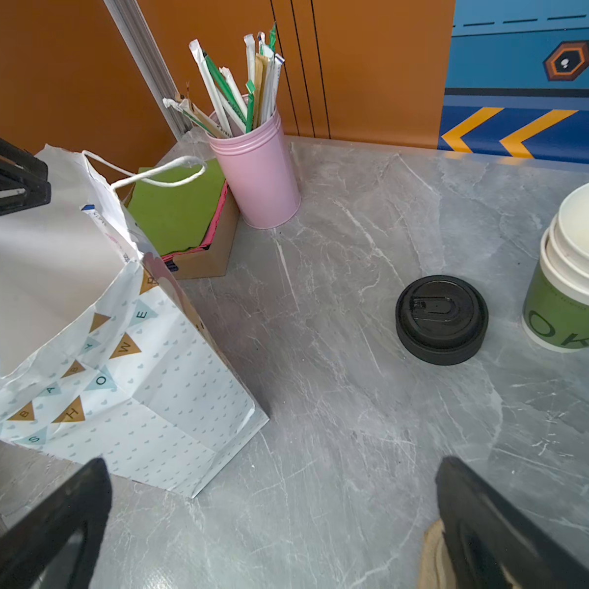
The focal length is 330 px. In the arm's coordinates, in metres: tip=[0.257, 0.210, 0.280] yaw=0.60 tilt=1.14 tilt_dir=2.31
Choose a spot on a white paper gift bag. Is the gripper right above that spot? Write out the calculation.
White paper gift bag: at (63, 352)
Spot straight below the gripper: (353, 528)
Offset right in the picture ≈ -0.111 m
Offset up in the picture ≈ 0.058 m
Picture right, in the arm's axes = (cos(yaw), sin(yaw)) = (cos(0.60), sin(0.60)) = (0.825, 0.565)
Picture up, in the arm's axes = (-sin(yaw), cos(yaw)) = (-0.565, 0.825)
Move = offset right × picture right + offset up × picture up = -0.111 × (0.825, 0.565) + 0.058 × (-0.565, 0.825) = (-0.124, -0.015) m
Goal = tip + move = (0.257, 0.210) + (-0.124, -0.015) = (0.133, 0.195) m
Length of the move = √((-0.124)² + (-0.015)²) = 0.125 m
Lined up (within 0.02 m)? 0.125 ≥ 0.02, so no
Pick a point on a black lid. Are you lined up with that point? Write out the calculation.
Black lid: at (442, 317)
Spot straight below the gripper: (353, 528)
Offset right in the picture ≈ 0.118 m
Offset up in the picture ≈ 0.163 m
Picture right, in the arm's axes = (cos(yaw), sin(yaw)) = (cos(0.60), sin(0.60)) = (0.825, 0.565)
Picture up, in the arm's axes = (-sin(yaw), cos(yaw)) = (-0.565, 0.825)
Move = offset right × picture right + offset up × picture up = 0.118 × (0.825, 0.565) + 0.163 × (-0.565, 0.825) = (0.005, 0.201) m
Goal = tip + move = (0.257, 0.210) + (0.005, 0.201) = (0.262, 0.411) m
Length of the move = √(0.005² + 0.201²) = 0.201 m
Lined up (within 0.02 m)? 0.201 ≥ 0.02, so no
